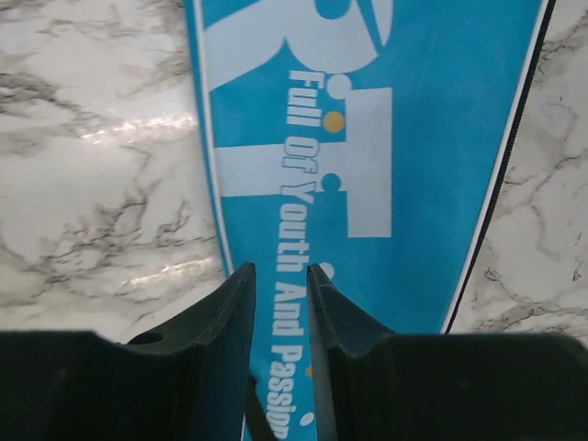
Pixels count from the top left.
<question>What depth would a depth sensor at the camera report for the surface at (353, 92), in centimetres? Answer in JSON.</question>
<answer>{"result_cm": 19.4}</answer>
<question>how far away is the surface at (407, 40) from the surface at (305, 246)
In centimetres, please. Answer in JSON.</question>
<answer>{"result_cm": 12.3}</answer>
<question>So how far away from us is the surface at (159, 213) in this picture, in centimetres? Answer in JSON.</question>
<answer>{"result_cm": 23.1}</answer>
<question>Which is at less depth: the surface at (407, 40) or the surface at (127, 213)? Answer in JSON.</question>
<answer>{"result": "surface at (407, 40)"}</answer>
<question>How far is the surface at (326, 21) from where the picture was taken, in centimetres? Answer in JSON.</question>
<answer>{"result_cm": 18.9}</answer>
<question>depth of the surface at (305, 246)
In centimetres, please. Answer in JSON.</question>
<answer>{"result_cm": 21.0}</answer>
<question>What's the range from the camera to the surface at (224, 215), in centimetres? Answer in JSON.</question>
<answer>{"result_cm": 20.7}</answer>
